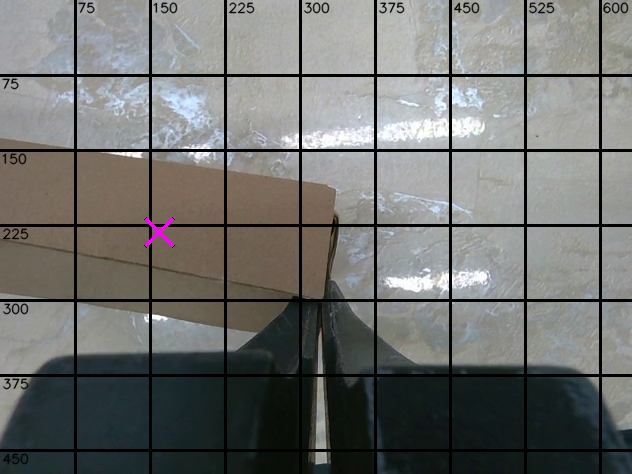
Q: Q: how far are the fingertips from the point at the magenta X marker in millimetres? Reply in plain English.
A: 61 millimetres.
